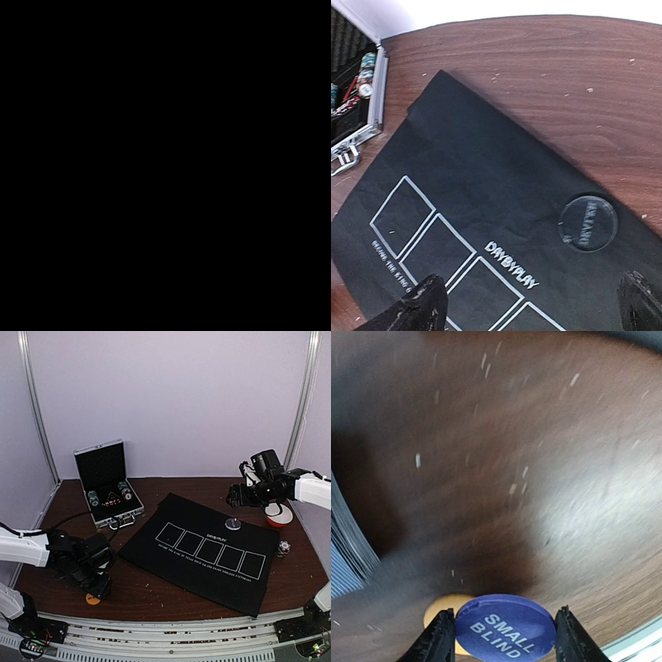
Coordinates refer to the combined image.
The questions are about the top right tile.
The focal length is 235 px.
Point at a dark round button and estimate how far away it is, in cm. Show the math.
Position in the image: (587, 222)
Endpoints: (557, 223), (617, 223)
Size in the image = 617 - 557 = 60 px
Physical size ≈ 6.4 cm
Depth = focal length × physical size / size in the image = 235 × 6.4 / 60 = 25.1 cm
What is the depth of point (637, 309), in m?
0.073
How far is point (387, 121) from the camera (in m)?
0.351
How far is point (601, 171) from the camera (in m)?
0.258
